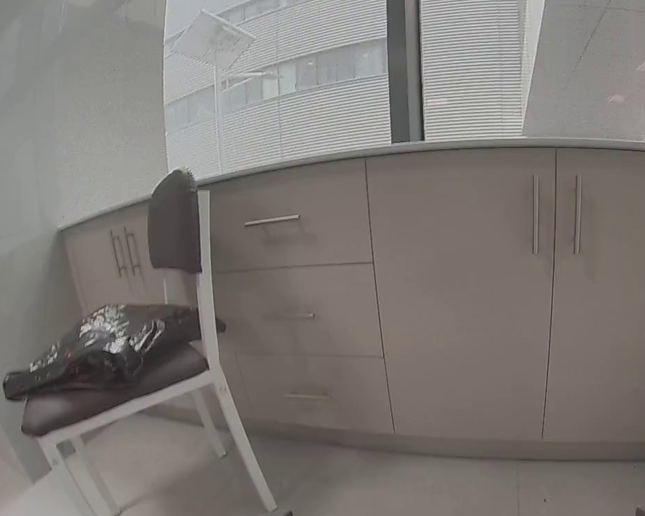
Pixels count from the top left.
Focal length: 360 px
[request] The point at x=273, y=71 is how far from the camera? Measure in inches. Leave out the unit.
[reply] 54.5
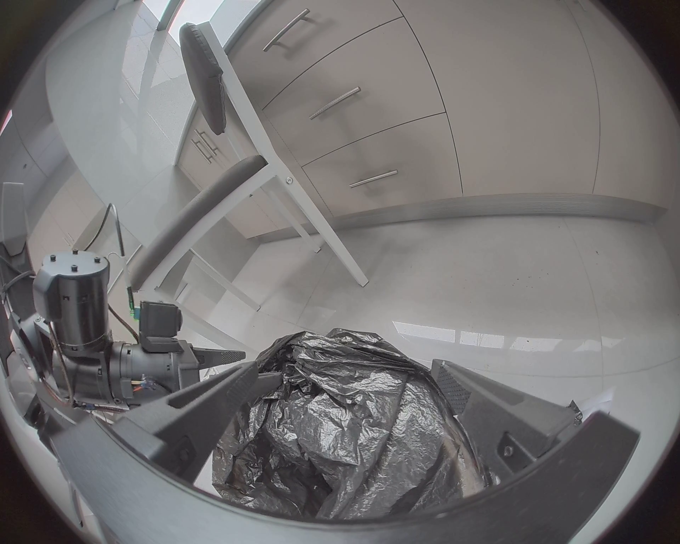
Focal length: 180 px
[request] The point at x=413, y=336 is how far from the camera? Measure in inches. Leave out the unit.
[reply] 15.0
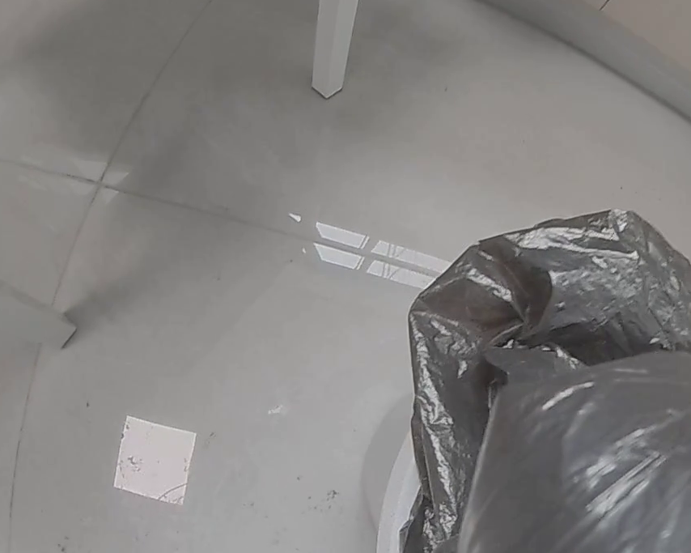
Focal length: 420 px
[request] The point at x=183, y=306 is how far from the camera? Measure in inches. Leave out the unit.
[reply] 15.5
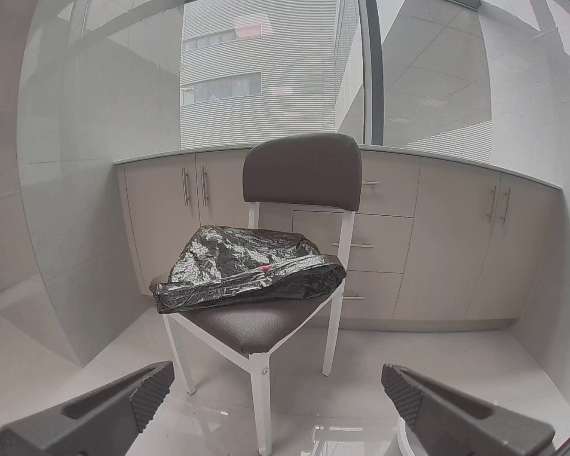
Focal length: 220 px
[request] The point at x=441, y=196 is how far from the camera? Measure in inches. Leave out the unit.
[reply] 28.6
